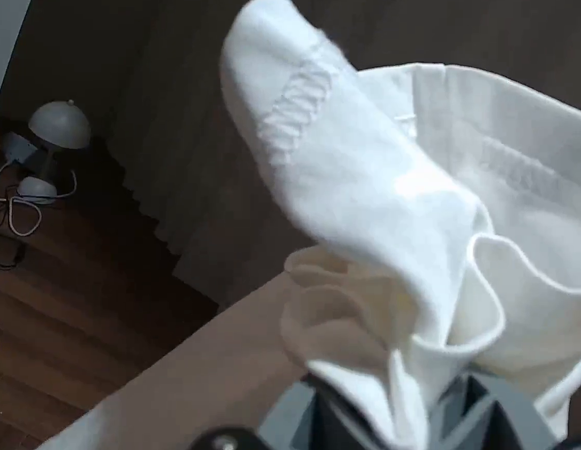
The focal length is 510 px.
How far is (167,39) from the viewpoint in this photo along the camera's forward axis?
6.107 ft

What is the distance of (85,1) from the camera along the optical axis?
5.896ft

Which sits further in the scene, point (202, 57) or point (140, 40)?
point (140, 40)

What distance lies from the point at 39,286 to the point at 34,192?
409mm

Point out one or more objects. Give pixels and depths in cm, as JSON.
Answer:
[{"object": "white cloth", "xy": [397, 199], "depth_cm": 10.1}]

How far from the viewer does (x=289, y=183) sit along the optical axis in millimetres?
103

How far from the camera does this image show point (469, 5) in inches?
39.31

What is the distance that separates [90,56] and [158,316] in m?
1.087

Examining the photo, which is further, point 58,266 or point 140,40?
point 140,40

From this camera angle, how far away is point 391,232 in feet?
0.324

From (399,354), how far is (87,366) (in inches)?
46.86

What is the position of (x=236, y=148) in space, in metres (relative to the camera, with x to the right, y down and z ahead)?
(-0.163, -0.218, 1.495)

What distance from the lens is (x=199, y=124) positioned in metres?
1.643

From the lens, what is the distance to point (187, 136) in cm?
168.1

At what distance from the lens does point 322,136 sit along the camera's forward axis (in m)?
0.104

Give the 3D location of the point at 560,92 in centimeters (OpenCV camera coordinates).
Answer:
(50.2, -25.4, 86.5)

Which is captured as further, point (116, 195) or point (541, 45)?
point (116, 195)

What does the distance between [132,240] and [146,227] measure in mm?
120
